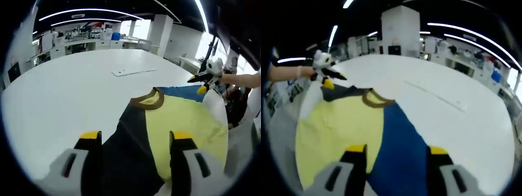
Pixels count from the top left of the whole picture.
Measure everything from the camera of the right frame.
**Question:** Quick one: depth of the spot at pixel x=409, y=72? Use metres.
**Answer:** 0.501

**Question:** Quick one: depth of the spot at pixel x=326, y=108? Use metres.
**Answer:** 0.251

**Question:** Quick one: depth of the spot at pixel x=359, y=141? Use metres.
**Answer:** 0.168

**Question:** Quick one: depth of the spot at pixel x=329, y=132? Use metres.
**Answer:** 0.176

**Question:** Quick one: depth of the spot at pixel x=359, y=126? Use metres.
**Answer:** 0.199

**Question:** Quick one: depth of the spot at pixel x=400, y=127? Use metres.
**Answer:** 0.196

